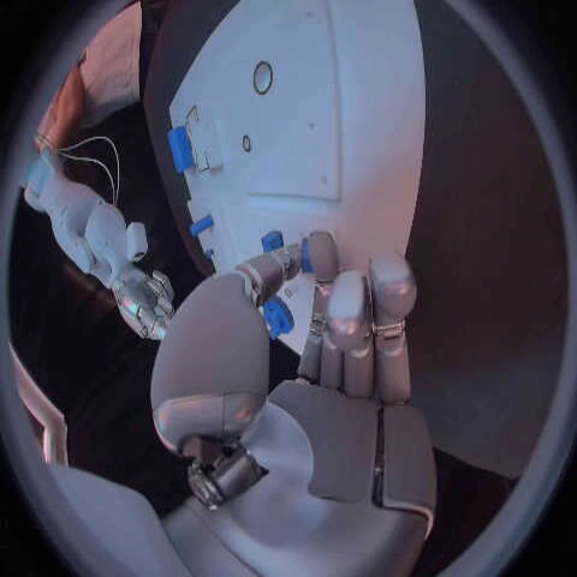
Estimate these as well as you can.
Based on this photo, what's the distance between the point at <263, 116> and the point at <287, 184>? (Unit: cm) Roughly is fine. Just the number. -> 5
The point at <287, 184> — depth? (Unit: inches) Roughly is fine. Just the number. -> 5
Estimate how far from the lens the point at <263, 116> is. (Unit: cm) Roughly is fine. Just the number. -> 10
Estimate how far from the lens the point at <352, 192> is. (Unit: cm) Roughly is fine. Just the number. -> 9
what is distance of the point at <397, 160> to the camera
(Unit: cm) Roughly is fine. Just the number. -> 7
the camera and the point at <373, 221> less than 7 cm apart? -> No
